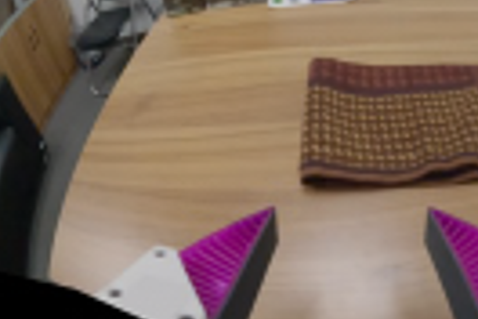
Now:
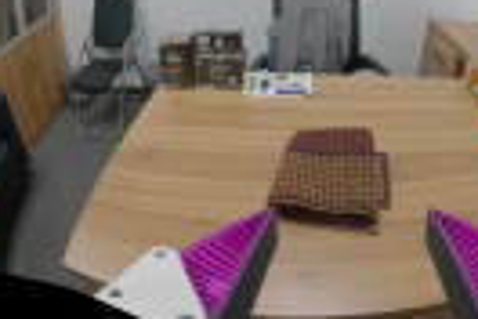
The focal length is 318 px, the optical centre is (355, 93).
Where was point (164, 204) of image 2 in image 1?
[164, 173]
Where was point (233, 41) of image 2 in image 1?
out of view
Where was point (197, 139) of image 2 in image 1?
[208, 71]
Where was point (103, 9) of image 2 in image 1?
out of view
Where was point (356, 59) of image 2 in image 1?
out of view
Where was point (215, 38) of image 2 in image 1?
out of view
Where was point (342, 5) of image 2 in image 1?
out of view
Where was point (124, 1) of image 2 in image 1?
out of view
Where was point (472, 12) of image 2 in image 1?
out of view
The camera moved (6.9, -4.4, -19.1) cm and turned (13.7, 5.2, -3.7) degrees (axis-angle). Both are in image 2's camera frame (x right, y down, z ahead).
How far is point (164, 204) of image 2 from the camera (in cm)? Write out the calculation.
In image 1: (164, 173)
Lens distortion: too large to triangulate
Depth by eye ≈ 47.4 cm
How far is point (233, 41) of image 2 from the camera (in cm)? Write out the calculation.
In image 1: out of view, so can't triangulate
Depth by eye ≈ 78.9 cm
